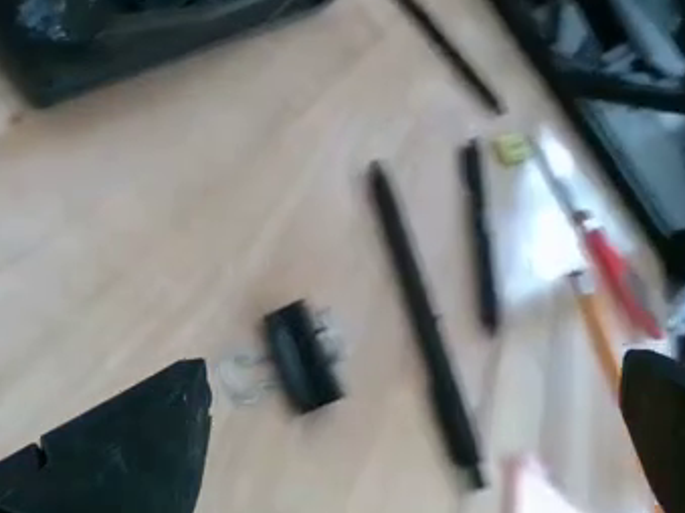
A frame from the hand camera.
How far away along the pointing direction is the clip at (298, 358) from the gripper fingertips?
7.8 centimeters
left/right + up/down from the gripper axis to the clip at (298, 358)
2.7 centimeters to the left / 3.9 centimeters down
